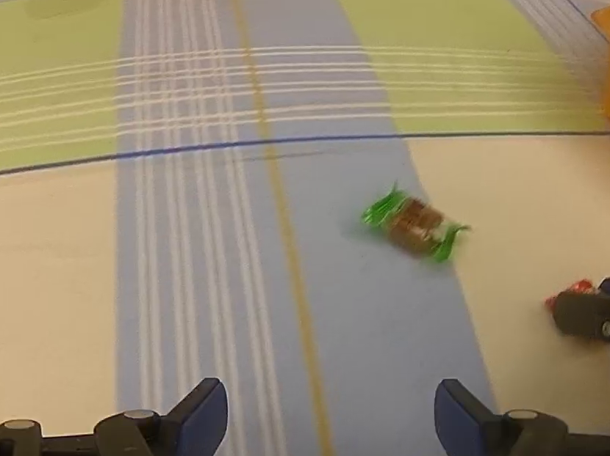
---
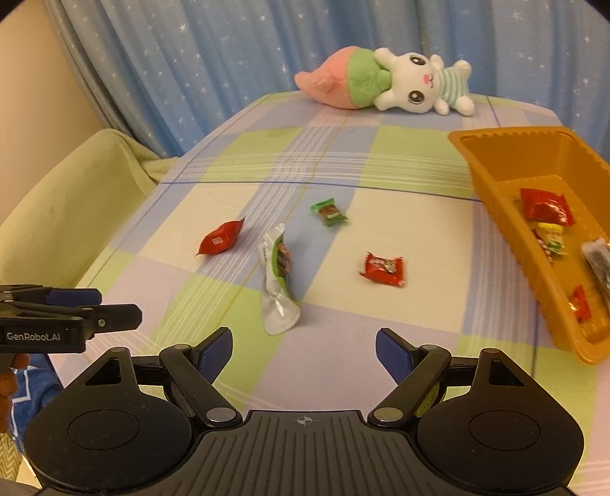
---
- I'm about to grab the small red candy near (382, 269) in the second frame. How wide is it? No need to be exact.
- 1 inch
